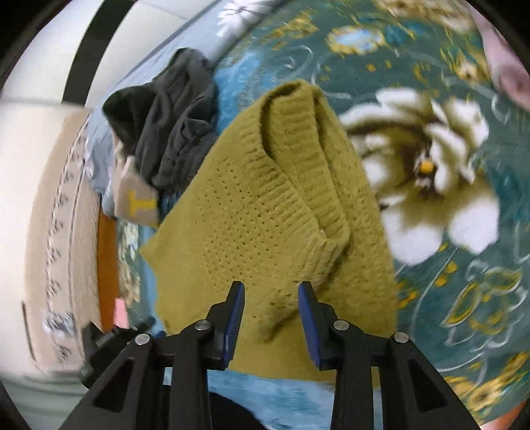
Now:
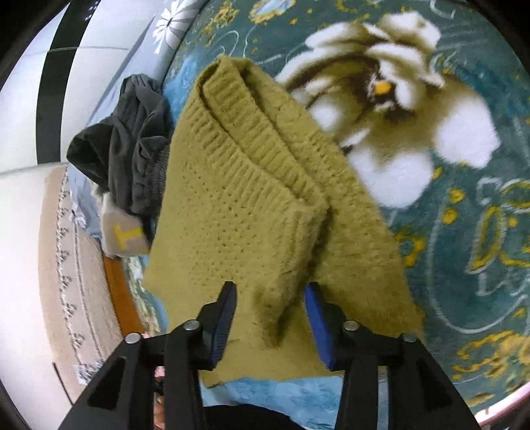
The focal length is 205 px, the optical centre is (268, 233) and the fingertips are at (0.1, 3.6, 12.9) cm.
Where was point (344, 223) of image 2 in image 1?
[364, 265]
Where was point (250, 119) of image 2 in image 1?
[309, 151]
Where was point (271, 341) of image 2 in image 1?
[263, 337]
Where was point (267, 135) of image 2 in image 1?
[321, 172]
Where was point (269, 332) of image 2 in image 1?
[265, 329]
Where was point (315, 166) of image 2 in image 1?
[355, 214]
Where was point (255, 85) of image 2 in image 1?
[320, 119]
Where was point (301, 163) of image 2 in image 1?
[343, 207]
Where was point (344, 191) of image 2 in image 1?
[373, 241]
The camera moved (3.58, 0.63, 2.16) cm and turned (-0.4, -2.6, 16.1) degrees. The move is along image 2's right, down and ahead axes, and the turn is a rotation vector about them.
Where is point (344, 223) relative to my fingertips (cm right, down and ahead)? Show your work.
In image 1: (364, 265)
Lens distortion: too large to triangulate
Depth by eye ≈ 11.2 cm
Right of the camera ≈ 4.3 cm
Down from the camera ≈ -0.6 cm
Offset = (right, down, depth) - fingertips = (4.3, -0.6, 11.2) - (0.1, 3.6, 12.9) = (4.2, -4.2, -1.7) cm
If I closed now, would that point be between the fingertips? no
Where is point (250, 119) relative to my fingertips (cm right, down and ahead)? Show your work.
In image 1: (309, 151)
Lens distortion: too large to triangulate
Depth by eye ≈ 12.7 cm
Right of the camera ≈ -1.3 cm
Down from the camera ≈ -8.0 cm
Offset = (right, down, depth) - fingertips = (-1.3, -8.0, 12.7) - (0.1, 3.6, 12.9) = (-1.4, -11.6, -0.2) cm
If I closed now, would that point be between the fingertips? no
